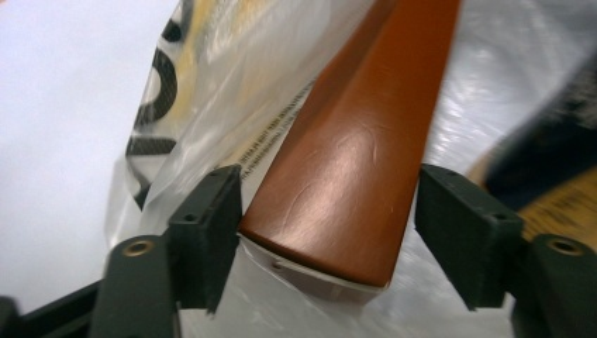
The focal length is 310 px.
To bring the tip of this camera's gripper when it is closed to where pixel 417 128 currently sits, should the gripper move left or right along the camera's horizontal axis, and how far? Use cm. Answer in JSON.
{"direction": "right", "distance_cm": 2.7}

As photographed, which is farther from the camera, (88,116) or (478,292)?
(88,116)

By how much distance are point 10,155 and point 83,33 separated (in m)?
0.112

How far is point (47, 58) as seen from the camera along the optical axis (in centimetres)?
22.2

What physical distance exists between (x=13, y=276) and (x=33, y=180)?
53 mm

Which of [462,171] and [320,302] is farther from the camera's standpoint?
[462,171]

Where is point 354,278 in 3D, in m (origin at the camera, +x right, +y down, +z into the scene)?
(0.014, 0.028, 0.079)

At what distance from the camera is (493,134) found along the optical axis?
0.165m

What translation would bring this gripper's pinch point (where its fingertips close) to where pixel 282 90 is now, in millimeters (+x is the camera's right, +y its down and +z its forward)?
(-20, -49, 73)

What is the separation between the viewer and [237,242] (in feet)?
0.291

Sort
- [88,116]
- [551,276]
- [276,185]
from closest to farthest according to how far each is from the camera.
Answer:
1. [551,276]
2. [276,185]
3. [88,116]

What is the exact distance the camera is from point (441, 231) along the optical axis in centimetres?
8.3

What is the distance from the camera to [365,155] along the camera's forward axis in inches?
3.53

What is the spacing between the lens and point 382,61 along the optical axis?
0.106 m

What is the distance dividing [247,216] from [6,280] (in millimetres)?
143

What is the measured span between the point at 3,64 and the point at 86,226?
0.165 m

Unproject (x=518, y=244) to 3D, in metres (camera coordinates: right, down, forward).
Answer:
(0.047, 0.016, 0.065)

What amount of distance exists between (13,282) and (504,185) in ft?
0.727

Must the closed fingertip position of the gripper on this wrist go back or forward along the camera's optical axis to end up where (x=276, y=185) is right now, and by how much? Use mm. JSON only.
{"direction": "back", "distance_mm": 26}

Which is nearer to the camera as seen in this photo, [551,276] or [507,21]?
[551,276]

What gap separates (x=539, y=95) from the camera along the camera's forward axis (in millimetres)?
173

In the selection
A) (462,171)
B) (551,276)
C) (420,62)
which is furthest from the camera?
(462,171)

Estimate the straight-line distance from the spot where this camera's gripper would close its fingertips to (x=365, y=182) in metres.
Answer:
0.027

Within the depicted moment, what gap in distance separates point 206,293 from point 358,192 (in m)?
0.046

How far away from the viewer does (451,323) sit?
0.122 m

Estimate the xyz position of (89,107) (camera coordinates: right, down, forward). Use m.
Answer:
(-0.135, -0.039, 0.195)

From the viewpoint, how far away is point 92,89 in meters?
0.203
